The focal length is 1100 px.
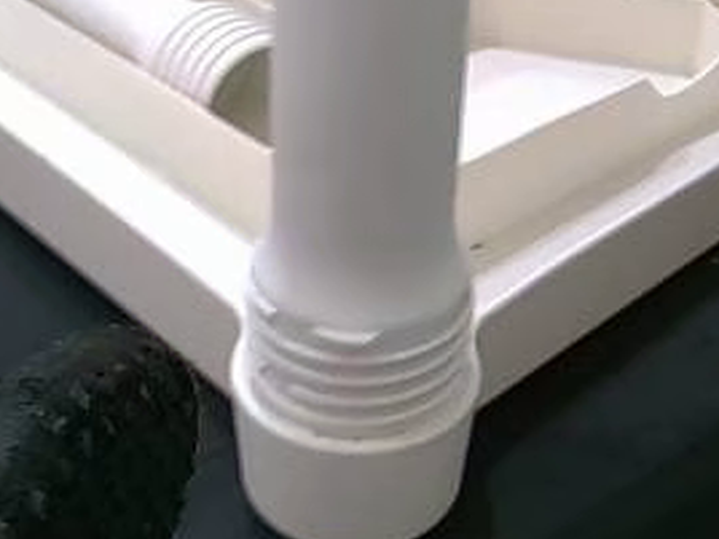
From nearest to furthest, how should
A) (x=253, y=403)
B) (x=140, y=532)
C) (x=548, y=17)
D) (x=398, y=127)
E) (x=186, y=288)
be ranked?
(x=140, y=532) < (x=398, y=127) < (x=253, y=403) < (x=186, y=288) < (x=548, y=17)

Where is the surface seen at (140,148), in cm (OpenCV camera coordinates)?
(-6.8, -3.8, 34.4)

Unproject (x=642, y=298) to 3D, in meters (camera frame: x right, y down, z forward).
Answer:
(0.081, 0.008, 0.302)

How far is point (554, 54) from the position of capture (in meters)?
0.452

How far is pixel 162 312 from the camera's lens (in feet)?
0.940

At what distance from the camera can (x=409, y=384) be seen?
0.674ft

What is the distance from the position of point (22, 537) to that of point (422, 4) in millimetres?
119

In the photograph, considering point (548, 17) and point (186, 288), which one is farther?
point (548, 17)

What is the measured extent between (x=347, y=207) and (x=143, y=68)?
0.180 m

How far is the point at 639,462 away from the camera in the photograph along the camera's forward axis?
25.3 centimetres

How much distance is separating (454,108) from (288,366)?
0.059 m

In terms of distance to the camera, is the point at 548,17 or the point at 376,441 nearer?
the point at 376,441

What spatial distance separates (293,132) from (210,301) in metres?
0.093

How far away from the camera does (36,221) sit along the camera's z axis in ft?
1.066

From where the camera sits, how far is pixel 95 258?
0.305 metres

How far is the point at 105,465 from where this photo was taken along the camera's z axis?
8.3 cm

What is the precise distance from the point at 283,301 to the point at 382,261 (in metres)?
0.022

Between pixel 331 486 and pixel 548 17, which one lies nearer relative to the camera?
pixel 331 486

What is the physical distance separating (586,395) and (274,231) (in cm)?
10.9

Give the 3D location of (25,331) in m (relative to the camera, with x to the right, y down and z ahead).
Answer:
(-0.088, 0.016, 0.295)

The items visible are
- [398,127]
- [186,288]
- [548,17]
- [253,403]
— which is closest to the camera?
[398,127]

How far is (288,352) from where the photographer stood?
0.673ft

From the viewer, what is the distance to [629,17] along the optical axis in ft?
1.447
